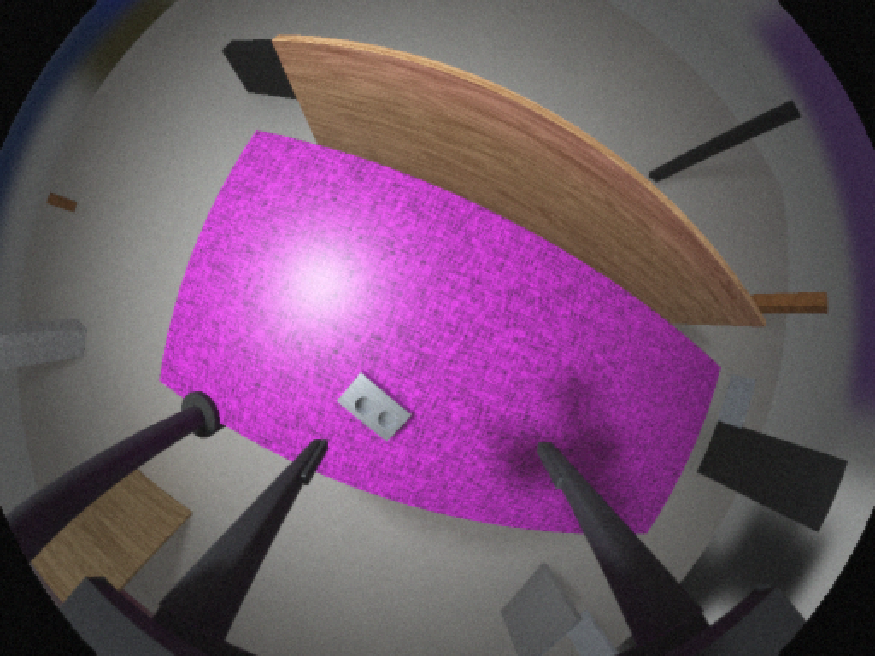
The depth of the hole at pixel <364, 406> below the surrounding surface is 0.9 inches.
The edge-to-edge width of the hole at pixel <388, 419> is 1.2 inches.
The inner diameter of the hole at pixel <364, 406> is 1.1 inches.
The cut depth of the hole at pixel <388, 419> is 0.8 inches.
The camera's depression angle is 83 deg.
